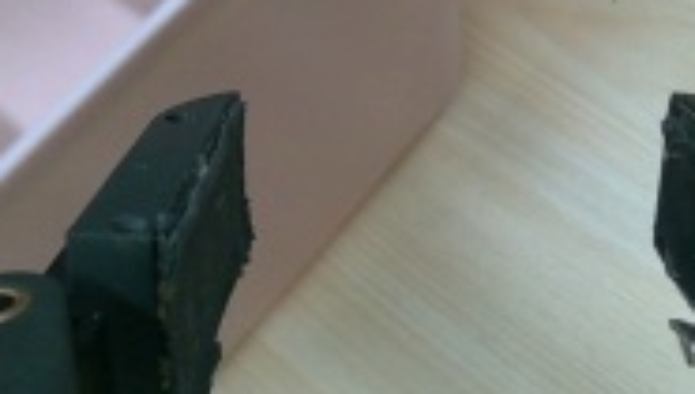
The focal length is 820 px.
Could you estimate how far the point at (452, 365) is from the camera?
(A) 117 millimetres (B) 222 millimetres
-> B
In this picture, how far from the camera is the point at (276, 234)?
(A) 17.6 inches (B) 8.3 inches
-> B
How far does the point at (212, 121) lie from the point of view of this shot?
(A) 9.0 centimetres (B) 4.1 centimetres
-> A
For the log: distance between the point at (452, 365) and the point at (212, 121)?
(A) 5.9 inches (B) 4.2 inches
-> A
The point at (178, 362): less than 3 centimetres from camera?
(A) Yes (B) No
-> B
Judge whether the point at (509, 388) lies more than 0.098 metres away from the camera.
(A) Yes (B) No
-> A
